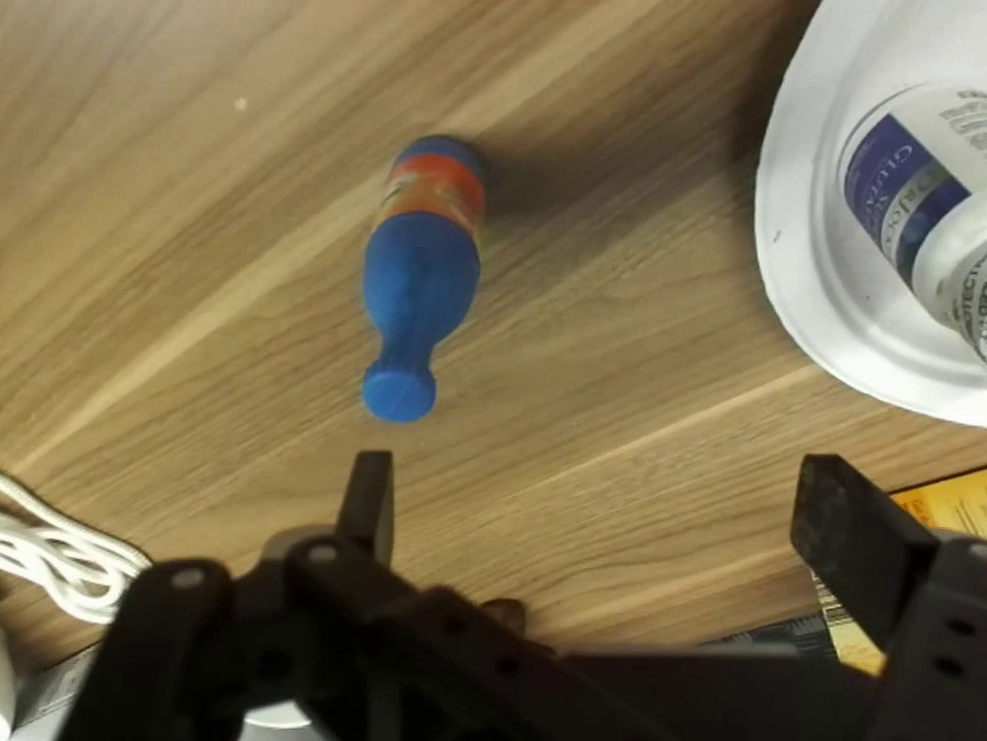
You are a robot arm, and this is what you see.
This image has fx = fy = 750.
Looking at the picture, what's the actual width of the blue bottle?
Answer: 0.030 m
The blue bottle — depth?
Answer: 0.196 m
